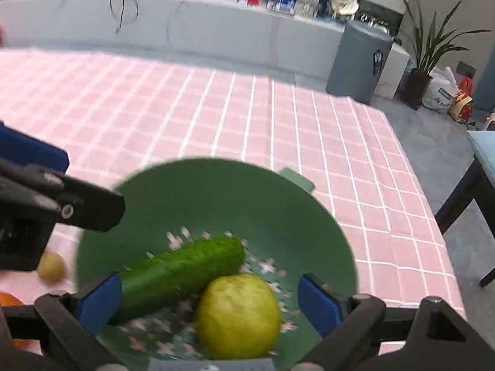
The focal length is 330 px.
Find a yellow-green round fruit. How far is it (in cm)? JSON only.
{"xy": [238, 316], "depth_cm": 20.3}
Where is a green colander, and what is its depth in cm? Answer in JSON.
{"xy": [215, 219], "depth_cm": 30.5}
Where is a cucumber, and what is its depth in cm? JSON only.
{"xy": [178, 277], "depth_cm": 21.4}
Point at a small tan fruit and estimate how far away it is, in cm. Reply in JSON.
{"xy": [52, 266], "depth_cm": 25.1}
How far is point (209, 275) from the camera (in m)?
0.237
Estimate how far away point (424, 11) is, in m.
1.465
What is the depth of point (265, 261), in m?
0.298
